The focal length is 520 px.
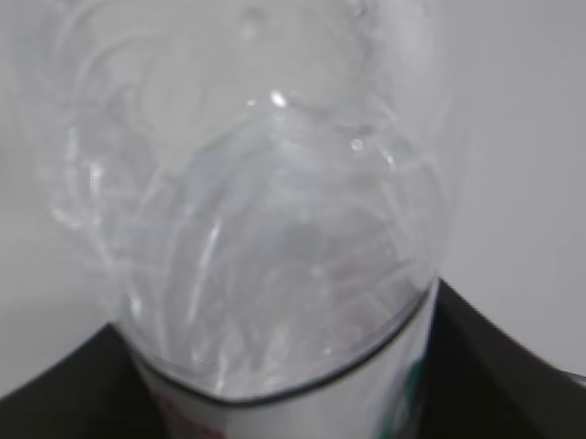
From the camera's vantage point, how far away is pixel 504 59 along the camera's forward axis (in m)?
0.314

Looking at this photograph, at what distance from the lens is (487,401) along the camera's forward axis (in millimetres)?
71

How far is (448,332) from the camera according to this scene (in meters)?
0.089

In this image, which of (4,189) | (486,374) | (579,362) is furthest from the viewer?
(579,362)

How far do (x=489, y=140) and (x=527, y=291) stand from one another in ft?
0.310

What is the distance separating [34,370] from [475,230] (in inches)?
10.04

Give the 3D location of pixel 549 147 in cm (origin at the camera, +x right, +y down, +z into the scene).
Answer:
(15.0, -4.2, 30.2)

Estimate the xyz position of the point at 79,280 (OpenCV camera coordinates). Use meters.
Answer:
(-0.096, 0.027, 0.239)

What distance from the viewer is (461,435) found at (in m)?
0.081

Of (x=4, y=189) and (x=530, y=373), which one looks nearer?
(x=530, y=373)

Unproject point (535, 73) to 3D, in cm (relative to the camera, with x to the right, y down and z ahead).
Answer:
(14.4, -8.7, 30.4)

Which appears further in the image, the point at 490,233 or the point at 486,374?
the point at 490,233

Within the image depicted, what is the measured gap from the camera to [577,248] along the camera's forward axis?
11.66 inches

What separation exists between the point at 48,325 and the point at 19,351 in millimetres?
15

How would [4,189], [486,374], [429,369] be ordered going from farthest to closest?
[4,189], [429,369], [486,374]

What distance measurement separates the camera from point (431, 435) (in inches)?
3.89

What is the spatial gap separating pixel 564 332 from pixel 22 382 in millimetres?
280

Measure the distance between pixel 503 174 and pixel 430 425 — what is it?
253 millimetres

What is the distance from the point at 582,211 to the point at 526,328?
0.077 m

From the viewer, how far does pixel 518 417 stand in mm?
66

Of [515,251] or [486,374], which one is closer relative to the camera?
[486,374]

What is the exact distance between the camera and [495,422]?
0.222 feet

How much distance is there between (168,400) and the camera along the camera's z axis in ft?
0.326
